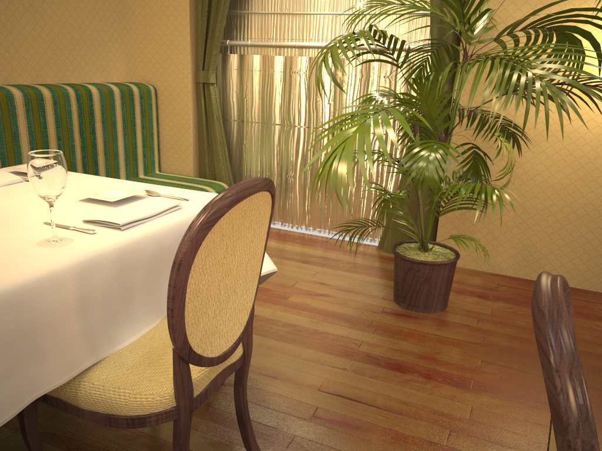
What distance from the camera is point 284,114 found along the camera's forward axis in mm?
3776

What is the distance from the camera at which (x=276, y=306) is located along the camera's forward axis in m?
2.70

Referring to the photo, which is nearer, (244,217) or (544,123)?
(244,217)

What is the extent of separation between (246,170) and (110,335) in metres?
2.78

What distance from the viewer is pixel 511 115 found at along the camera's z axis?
2998 millimetres

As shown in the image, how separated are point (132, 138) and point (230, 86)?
32.0 inches

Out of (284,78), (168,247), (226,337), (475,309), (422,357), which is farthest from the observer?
(284,78)

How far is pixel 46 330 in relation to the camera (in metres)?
1.14

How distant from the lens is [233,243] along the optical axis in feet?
4.06

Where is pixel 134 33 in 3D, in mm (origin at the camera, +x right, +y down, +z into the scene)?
(-1231, -1422, 3863)

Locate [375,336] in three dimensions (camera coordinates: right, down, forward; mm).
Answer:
(351, 522, 2441)

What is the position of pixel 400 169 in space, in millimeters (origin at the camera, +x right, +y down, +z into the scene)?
(462, -261, 2419)

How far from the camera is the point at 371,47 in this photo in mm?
3378

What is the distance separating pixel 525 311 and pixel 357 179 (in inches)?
56.4

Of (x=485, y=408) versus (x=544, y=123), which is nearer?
(x=485, y=408)

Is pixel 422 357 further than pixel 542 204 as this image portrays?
No

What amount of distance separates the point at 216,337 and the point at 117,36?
3.13 meters

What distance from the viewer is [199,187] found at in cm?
367

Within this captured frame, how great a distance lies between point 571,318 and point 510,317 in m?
2.00

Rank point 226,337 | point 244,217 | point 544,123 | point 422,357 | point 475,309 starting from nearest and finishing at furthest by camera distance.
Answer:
1. point 244,217
2. point 226,337
3. point 422,357
4. point 475,309
5. point 544,123

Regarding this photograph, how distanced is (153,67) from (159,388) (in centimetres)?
319

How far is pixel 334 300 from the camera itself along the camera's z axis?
2802 mm

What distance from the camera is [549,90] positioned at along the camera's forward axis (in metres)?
1.83
